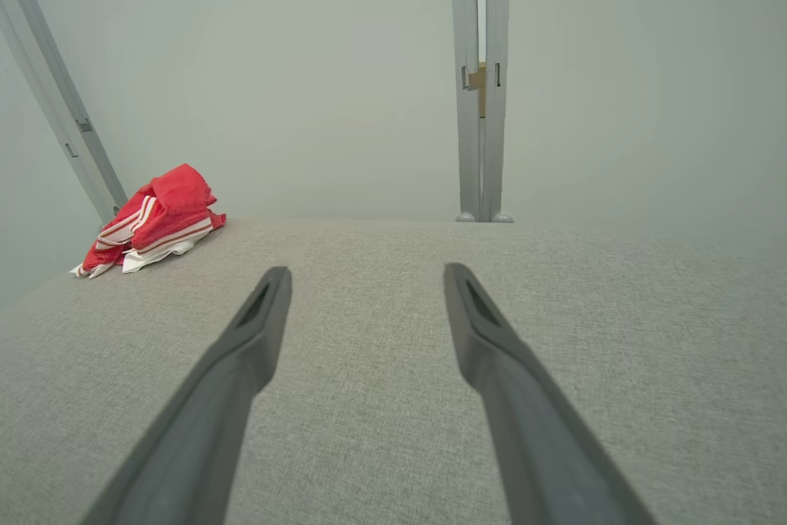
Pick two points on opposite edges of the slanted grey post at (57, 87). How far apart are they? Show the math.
Actual size ≈ 9.8 cm
Opposite edges: (35, 98), (72, 81)
Size in pixels = √((72 - 35)² + (98 - 81)²) = 41 px
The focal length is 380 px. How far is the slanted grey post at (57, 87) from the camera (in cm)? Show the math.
Distance from the camera = focal length · actual size / size in pixels = 380 · 9.8 / 41 = 90.8 cm
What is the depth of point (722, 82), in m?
0.494
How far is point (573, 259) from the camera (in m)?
0.340
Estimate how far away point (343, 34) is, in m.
0.659
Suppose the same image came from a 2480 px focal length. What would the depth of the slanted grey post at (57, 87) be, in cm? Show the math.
Distance from the camera = focal length · actual size / size in pixels = 2480 · 9.8 / 41 = 592.8 cm
